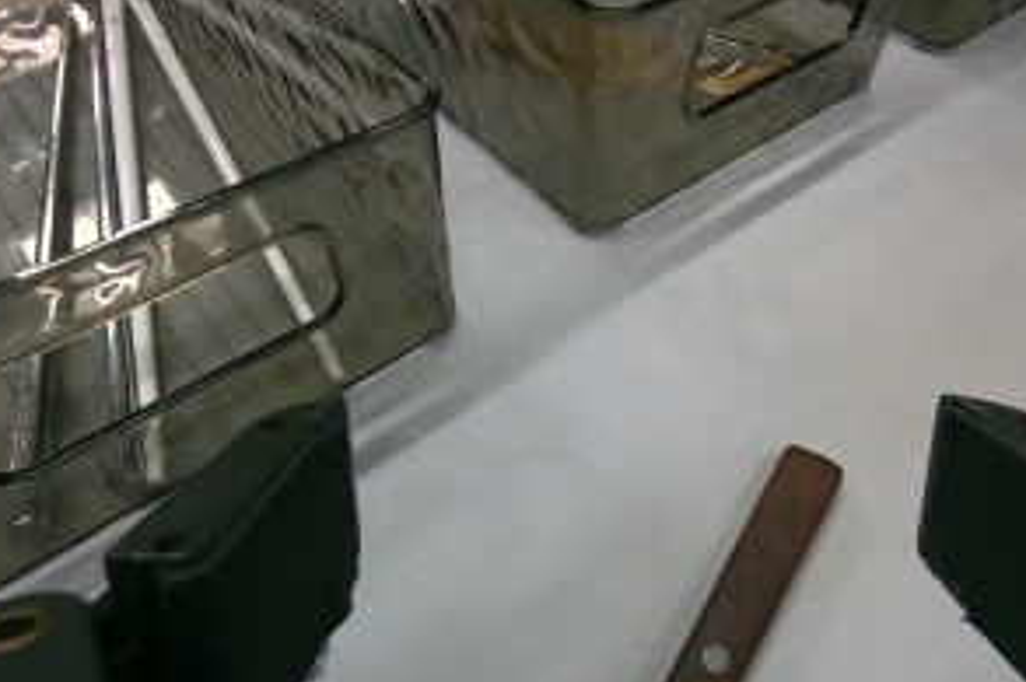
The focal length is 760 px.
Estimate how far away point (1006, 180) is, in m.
0.273
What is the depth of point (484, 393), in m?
0.213
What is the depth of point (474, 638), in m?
0.173
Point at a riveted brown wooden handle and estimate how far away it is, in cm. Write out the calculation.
Pixel: (733, 620)
Edge pixels: (698, 621), (754, 649)
Span in the image = √((754 - 698)² + (649 - 621)²) = 63 px
Actual span ≈ 1.4 cm
Distance from the camera = focal length · actual span / span in the image = 760 · 1.4 / 63 = 16.9 cm
